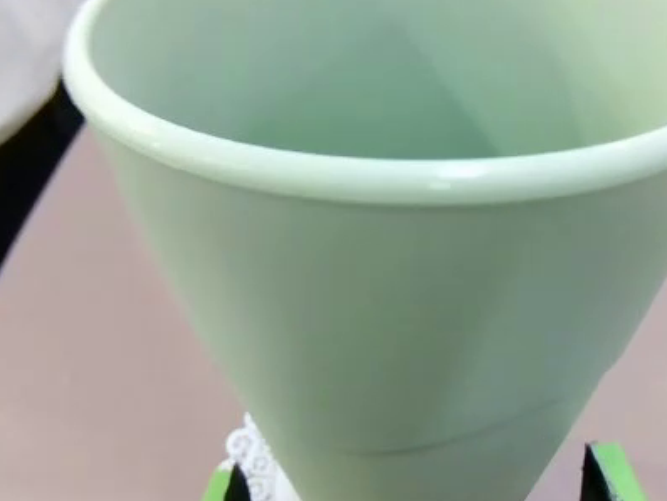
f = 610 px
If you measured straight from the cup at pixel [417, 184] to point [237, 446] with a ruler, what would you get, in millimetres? 167 millimetres
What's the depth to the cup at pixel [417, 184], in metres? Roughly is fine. 0.05 metres
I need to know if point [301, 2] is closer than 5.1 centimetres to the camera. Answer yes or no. no
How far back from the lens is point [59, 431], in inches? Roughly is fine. 8 inches
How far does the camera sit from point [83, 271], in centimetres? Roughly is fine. 26 centimetres
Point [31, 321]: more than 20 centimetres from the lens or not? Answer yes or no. yes
